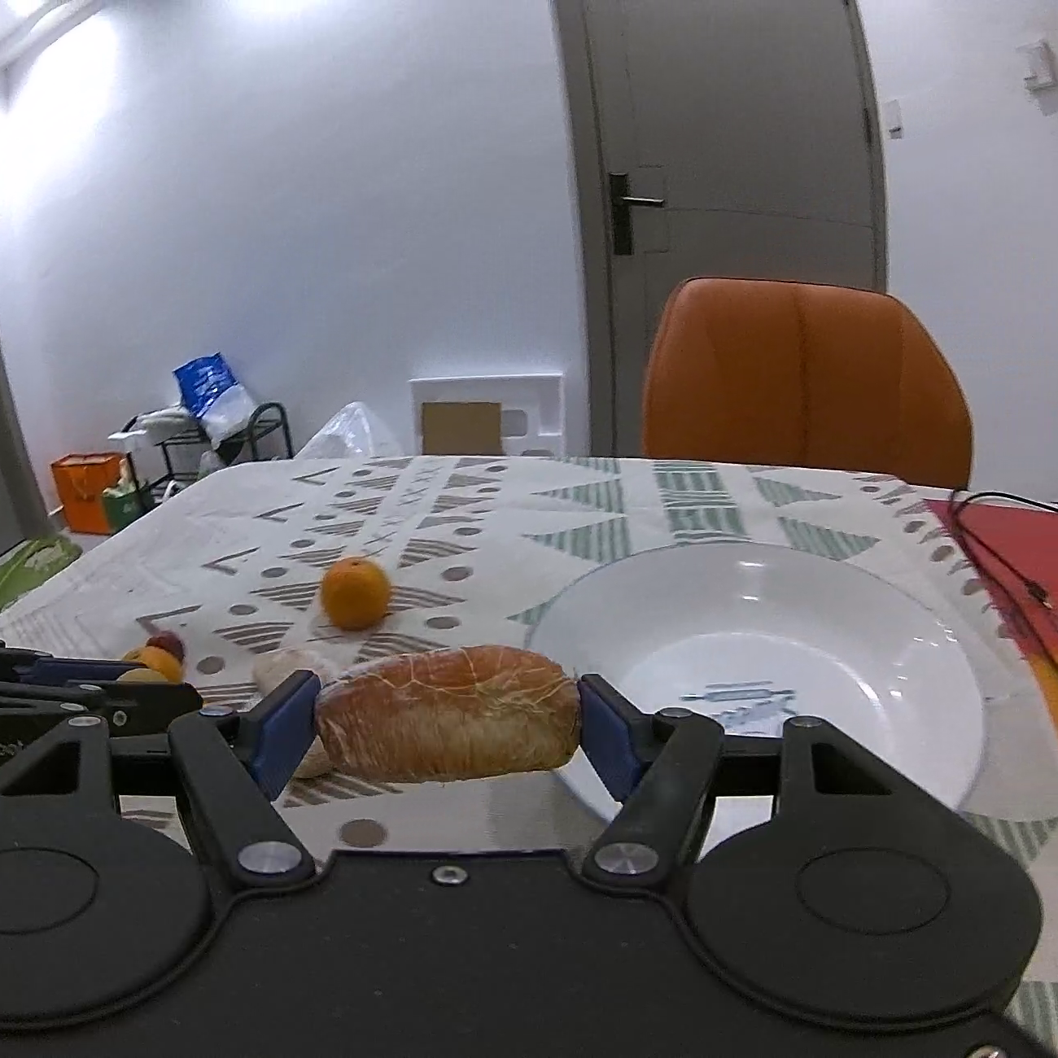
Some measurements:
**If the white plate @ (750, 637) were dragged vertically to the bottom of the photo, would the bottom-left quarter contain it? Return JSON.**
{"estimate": "no"}

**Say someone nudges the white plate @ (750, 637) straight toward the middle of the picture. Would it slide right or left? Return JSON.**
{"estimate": "left"}

